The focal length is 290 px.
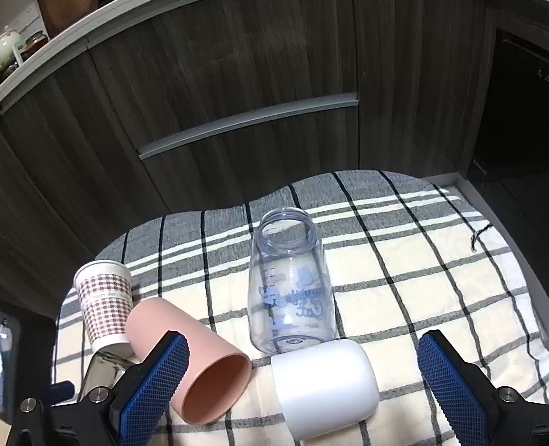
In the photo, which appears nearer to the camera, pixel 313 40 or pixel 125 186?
pixel 313 40

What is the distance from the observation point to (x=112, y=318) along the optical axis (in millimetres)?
243

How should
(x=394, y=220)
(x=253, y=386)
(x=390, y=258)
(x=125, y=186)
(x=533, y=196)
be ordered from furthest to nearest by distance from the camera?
(x=125, y=186) > (x=533, y=196) > (x=394, y=220) > (x=390, y=258) > (x=253, y=386)

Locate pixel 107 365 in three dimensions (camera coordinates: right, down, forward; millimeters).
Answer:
(-168, 131, 223)

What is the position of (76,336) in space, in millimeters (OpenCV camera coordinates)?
(-264, 138, 292)

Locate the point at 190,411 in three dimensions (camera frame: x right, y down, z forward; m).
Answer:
(-0.072, 0.149, 0.190)

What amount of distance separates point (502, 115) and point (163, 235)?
0.874 meters

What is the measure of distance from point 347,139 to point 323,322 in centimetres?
67.4

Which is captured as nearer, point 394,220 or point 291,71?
point 394,220

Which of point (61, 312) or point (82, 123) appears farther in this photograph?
point (82, 123)

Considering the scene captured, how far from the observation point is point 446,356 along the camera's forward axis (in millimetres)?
77

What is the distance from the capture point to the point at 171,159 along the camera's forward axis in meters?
0.745

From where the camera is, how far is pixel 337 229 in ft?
1.060

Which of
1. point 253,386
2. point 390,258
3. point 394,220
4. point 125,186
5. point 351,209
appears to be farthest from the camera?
point 125,186

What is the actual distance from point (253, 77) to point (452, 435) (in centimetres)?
72.7

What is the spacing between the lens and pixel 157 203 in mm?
840

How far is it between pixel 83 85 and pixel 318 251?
0.694 metres

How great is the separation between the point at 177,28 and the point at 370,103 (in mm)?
519

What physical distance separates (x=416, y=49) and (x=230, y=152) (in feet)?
1.865

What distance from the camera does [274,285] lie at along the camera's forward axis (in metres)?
0.227

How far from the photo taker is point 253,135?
73.6 cm

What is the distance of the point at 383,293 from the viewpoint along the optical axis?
0.259 meters

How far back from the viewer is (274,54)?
1.934 feet
